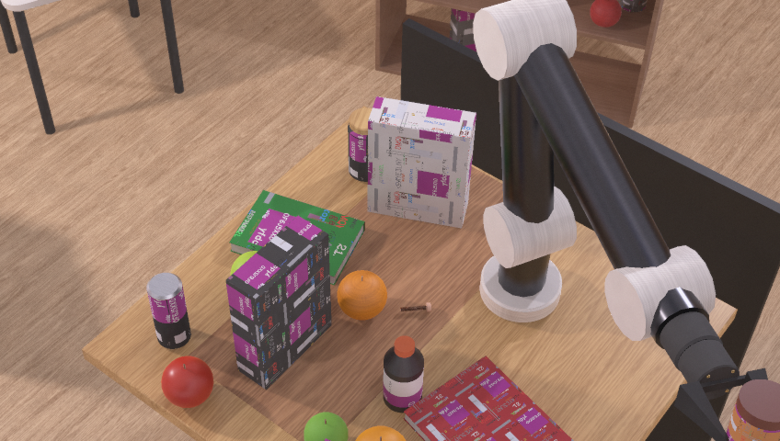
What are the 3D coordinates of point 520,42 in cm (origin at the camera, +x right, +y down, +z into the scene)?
(17.4, -23.9, 164.5)

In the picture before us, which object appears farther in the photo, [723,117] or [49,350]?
[723,117]

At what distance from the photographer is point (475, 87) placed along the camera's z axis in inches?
89.55

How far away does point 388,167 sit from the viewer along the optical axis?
2.029 metres

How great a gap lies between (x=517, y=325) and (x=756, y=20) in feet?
7.166

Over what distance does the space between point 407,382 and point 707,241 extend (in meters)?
0.657

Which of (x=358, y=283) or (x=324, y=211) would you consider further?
(x=324, y=211)

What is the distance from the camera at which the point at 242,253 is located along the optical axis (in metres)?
2.053

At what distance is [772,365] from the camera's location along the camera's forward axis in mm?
2926

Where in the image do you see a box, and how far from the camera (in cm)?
(419, 161), 200.2 cm

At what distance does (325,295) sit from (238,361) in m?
0.166

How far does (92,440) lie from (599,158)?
1.582m

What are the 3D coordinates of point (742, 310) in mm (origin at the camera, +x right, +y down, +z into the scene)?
(628, 161, 2184)

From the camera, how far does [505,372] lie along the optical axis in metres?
1.905

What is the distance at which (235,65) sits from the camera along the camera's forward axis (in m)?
3.609

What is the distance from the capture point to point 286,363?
1889 mm

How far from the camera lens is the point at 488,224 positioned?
189.5 centimetres

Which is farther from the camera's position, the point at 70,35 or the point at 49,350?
the point at 70,35
